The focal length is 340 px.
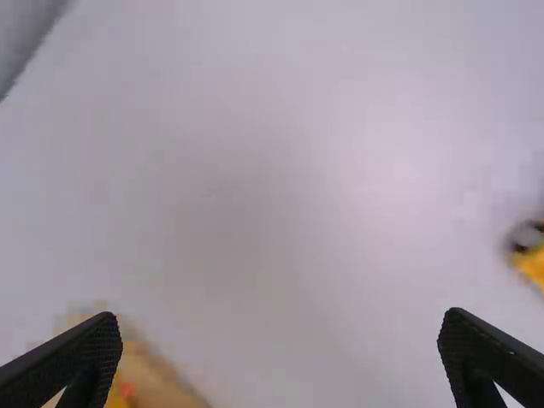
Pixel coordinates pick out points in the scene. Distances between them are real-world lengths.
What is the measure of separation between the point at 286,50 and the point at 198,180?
0.124 m

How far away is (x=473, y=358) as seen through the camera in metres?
0.078

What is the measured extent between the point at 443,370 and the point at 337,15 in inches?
11.96

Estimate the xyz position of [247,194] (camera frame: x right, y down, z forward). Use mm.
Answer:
(-20, -8, 277)

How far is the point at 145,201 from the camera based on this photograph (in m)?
0.286

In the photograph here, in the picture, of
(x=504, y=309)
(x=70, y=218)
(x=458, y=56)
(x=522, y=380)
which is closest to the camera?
(x=522, y=380)

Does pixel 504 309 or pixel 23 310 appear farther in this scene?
pixel 23 310

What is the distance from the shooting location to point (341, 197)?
269mm

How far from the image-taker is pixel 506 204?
25.6cm

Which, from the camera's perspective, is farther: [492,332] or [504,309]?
[504,309]

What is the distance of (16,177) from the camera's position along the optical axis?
0.969ft

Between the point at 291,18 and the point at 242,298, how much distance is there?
0.230 m

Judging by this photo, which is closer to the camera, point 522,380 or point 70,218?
point 522,380

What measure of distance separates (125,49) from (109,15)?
0.028 metres

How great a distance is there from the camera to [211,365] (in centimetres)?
30.1

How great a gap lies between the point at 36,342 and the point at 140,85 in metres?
0.259

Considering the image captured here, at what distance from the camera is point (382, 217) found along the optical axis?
0.879 feet

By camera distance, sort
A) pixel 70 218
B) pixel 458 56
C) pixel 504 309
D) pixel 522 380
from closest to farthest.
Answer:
pixel 522 380 < pixel 458 56 < pixel 504 309 < pixel 70 218

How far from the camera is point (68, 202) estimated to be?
0.294m

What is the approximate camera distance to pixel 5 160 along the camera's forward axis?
294mm

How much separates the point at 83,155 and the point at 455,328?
0.982 ft

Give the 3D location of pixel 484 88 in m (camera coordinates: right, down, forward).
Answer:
(0.160, -0.087, 0.247)

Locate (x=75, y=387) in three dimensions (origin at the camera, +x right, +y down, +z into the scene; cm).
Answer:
(-4.8, 4.5, 8.1)
